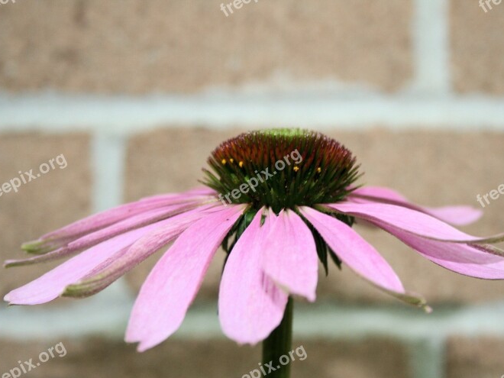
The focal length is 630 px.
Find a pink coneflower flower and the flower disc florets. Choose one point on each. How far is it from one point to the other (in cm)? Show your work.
Pink coneflower flower: pixel (264, 240), depth ~ 10.2 cm
Flower disc florets: pixel (282, 169), depth ~ 11.9 cm
Offset across the image ~ 1.3 cm
Depth offset = 11.9 - 10.2 = 1.7 cm
Distance = sqrt(offset across the image**2 + depth offset**2) = sqrt(1.3**2 + 1.7**2) = 2.1 cm
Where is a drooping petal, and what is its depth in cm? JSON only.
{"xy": [110, 233], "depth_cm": 11.4}
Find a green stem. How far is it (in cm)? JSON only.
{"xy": [273, 356], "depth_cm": 11.5}
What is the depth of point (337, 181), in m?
0.123
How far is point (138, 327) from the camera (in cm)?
9.1
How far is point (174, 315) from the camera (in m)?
0.091
